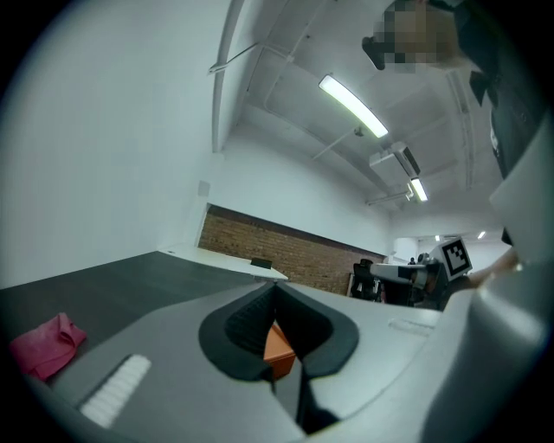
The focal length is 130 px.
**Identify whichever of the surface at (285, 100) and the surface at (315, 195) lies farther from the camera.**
The surface at (315, 195).

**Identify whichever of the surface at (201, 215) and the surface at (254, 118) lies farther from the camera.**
The surface at (254, 118).

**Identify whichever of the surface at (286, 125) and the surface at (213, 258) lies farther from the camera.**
The surface at (286, 125).

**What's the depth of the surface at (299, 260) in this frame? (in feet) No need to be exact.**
About 8 feet.

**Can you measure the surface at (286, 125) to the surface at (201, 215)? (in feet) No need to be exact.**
About 7 feet.

